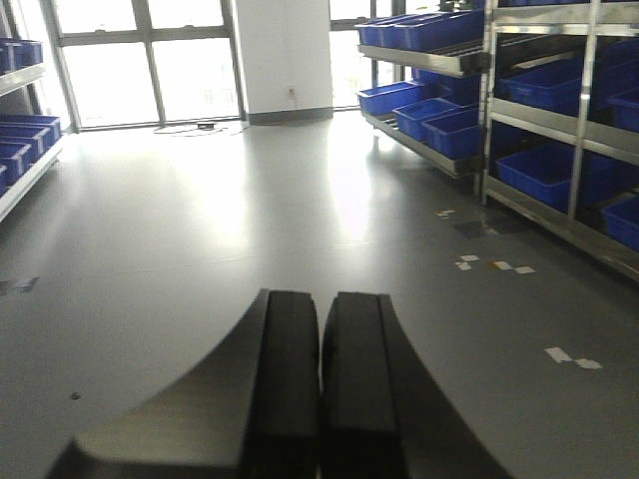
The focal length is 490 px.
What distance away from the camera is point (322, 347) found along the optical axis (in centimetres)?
10.3

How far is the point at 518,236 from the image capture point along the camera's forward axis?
7.276ft

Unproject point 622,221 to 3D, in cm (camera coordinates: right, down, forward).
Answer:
(113.0, 1.5, 177.8)

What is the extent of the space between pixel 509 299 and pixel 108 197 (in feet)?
7.666

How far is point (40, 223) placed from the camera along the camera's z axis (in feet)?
8.804

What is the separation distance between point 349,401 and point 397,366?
1.4cm

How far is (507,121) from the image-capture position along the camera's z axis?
2.359 meters

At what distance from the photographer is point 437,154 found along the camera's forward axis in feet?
9.531

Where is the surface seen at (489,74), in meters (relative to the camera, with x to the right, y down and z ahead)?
(0.902, -0.710, 2.455)

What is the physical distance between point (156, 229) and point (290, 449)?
8.403ft

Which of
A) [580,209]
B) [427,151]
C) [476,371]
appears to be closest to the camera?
[476,371]

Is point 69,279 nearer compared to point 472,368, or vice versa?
point 472,368

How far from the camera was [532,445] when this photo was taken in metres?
1.189

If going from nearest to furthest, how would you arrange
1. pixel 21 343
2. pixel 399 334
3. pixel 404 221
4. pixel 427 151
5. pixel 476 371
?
pixel 399 334 → pixel 476 371 → pixel 21 343 → pixel 404 221 → pixel 427 151

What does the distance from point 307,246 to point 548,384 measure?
1.150m

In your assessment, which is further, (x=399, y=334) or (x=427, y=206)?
(x=427, y=206)

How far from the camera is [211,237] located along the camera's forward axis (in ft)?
7.840

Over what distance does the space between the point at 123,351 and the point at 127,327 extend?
0.140 metres

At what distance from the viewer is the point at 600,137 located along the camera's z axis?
184.3cm

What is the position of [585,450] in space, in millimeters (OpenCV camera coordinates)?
(657, 555, 1167)

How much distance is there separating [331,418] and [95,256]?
2393 mm

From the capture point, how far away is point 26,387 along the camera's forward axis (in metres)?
1.495

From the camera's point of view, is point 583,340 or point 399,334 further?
point 583,340
